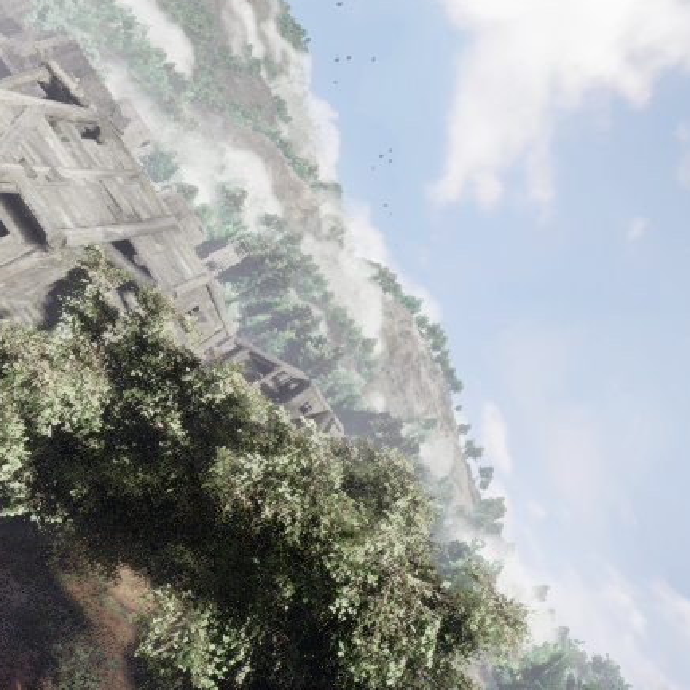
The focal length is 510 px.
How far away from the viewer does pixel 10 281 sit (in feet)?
53.4

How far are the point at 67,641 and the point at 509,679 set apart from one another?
124 feet

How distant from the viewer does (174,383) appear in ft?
34.6

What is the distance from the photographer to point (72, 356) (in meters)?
9.63

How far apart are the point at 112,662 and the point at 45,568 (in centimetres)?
382

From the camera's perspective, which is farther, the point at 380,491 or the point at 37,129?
the point at 37,129

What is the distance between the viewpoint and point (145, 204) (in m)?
20.1

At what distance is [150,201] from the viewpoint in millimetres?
20503

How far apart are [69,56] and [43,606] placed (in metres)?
48.9

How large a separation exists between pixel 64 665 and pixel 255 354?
34059mm

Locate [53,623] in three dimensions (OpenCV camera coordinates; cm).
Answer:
(-674, 656, 1291)

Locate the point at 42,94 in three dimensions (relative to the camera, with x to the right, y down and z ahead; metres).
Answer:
(-23.92, -20.13, 44.33)

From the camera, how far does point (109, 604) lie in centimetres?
1643

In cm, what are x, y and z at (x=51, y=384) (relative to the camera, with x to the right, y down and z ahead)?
(-442, 61, 844)

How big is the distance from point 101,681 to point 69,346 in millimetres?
8554

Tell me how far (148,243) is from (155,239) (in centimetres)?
47

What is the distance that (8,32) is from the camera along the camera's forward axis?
5238 centimetres

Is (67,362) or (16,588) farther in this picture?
(16,588)

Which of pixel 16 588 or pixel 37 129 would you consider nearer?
pixel 16 588

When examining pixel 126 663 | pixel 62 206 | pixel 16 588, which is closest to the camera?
pixel 16 588

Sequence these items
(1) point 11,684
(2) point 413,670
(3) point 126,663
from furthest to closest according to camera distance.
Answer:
(3) point 126,663, (1) point 11,684, (2) point 413,670

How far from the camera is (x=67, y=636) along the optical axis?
1350 cm

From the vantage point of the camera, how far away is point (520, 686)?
128 ft
